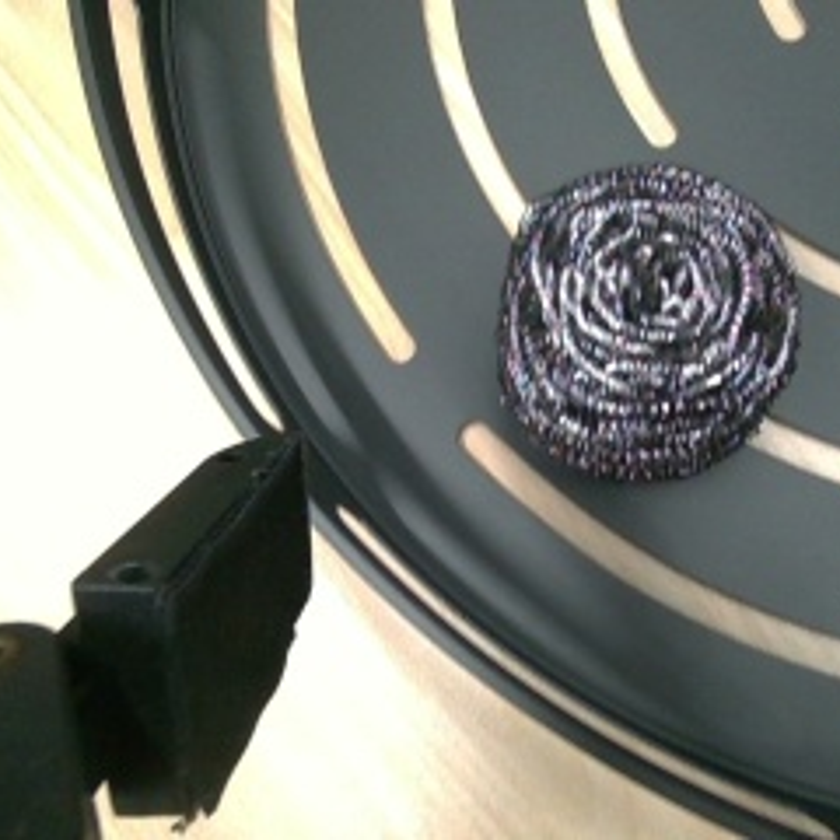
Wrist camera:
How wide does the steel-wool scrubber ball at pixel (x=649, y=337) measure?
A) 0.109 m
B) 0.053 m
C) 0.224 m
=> B
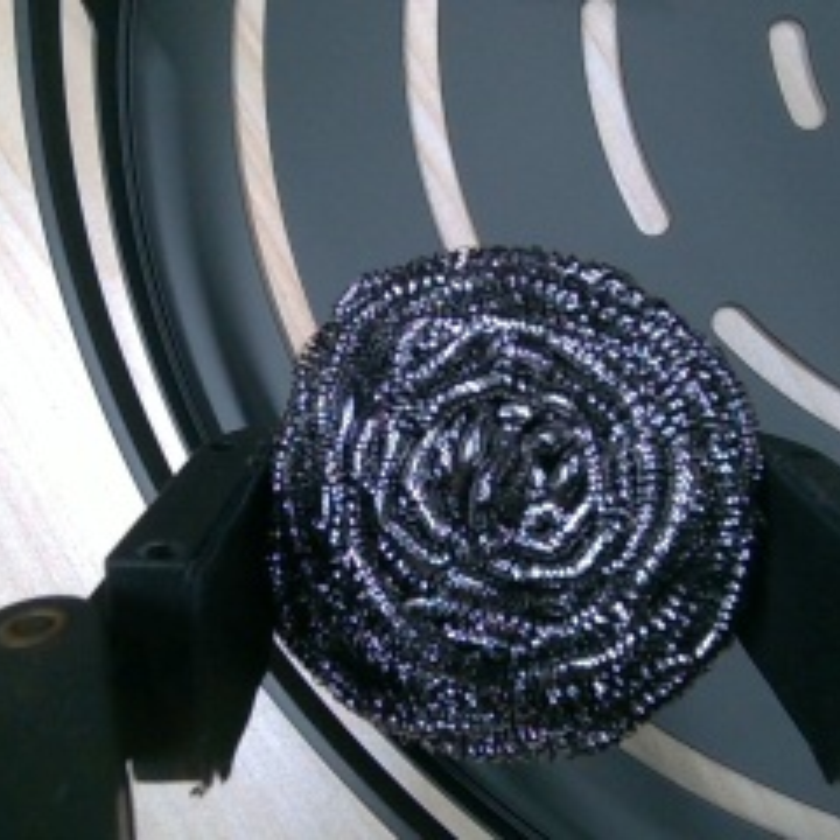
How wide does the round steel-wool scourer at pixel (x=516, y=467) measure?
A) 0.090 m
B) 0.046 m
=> B
